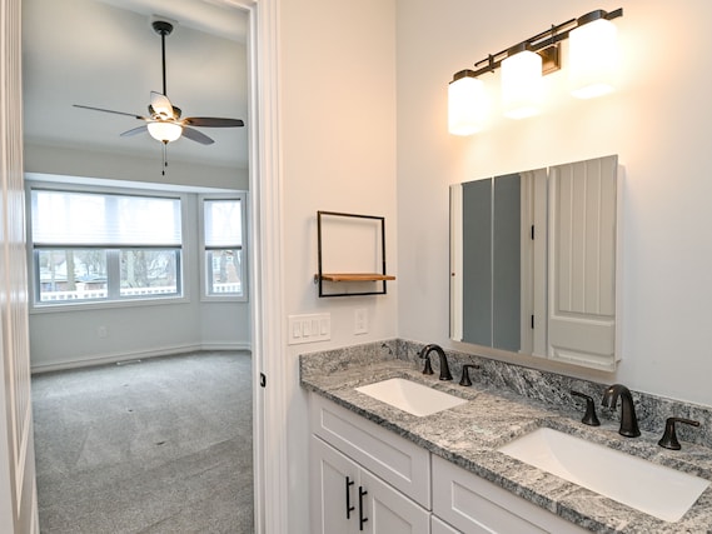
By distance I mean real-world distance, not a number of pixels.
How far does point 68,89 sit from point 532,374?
3947 millimetres

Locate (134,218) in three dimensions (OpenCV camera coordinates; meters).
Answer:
(-2.98, -0.66, 5.33)

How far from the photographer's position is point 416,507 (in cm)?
115

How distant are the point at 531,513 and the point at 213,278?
5615mm

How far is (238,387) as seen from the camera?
418cm

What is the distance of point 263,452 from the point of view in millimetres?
1610

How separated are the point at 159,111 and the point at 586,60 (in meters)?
2.65

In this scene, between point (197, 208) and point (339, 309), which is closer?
point (339, 309)

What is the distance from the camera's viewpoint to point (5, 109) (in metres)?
0.75

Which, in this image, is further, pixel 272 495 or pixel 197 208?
pixel 197 208

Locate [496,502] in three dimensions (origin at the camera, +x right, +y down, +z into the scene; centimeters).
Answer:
(33, 55, 95)

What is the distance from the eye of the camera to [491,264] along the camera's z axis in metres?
1.55

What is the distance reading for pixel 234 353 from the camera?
18.5 ft

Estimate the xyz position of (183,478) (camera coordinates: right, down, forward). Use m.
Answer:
(-1.05, 1.29, 2.41)

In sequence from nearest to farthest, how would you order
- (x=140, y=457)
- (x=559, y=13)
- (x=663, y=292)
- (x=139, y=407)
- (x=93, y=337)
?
(x=663, y=292) < (x=559, y=13) < (x=140, y=457) < (x=139, y=407) < (x=93, y=337)

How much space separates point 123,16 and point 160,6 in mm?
311

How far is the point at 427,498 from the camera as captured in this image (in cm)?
112

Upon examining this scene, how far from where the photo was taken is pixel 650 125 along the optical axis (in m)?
1.14

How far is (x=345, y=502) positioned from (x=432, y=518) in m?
0.42

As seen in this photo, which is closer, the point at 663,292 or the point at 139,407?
the point at 663,292

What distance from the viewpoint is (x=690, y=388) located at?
108cm

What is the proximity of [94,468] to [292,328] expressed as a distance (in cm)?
196

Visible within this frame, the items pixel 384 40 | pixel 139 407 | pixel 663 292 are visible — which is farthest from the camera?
pixel 139 407
